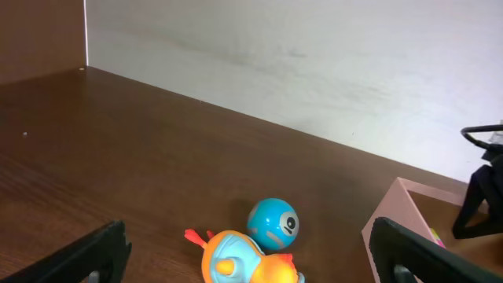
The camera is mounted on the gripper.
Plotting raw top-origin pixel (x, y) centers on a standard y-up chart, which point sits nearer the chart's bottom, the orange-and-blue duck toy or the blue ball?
the blue ball
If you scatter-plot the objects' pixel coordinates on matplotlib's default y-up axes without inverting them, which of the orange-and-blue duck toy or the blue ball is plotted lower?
the blue ball
